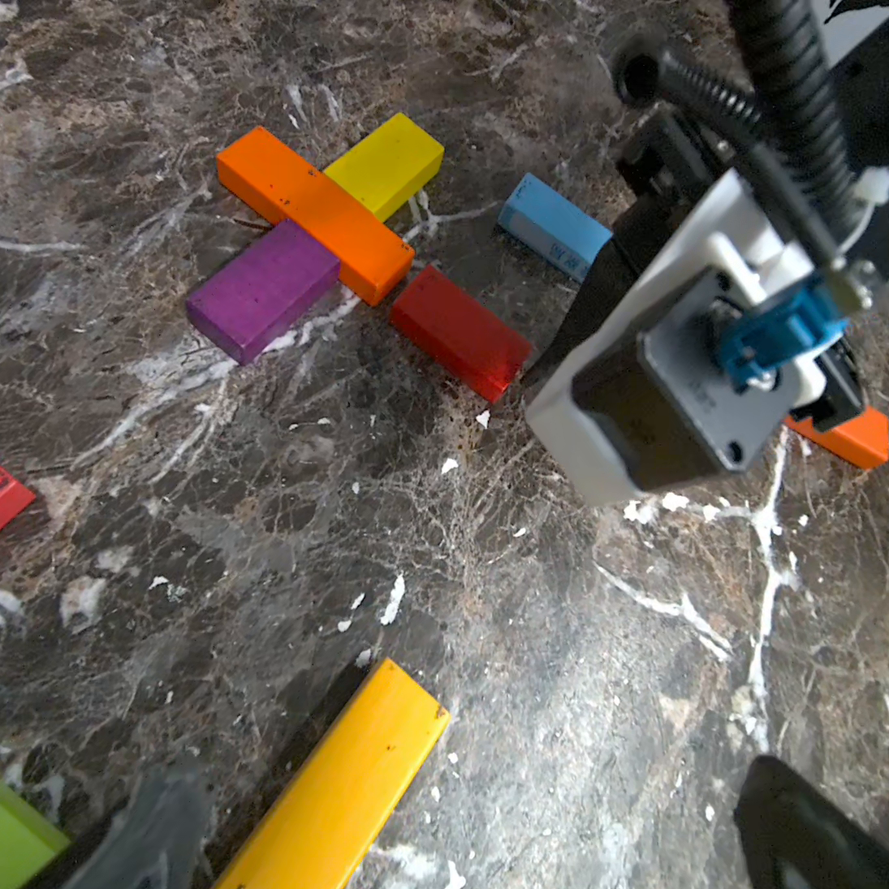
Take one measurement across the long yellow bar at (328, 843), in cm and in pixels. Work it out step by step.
Real size ≈ 3.1 cm
Opposite edges: (274, 804), (359, 865)
Apparent size = √((359 - 274)² + (865 - 804)²) = 105 px
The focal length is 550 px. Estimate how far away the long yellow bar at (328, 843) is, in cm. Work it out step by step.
Distance from the camera = focal length · real size / apparent size = 550 · 3.1 / 105 = 16.2 cm
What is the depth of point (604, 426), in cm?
11.5
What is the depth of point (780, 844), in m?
0.083
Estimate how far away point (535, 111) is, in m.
0.331
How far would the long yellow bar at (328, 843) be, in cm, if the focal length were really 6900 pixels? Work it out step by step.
Distance from the camera = focal length · real size / apparent size = 6900 · 3.1 / 105 = 203.7 cm
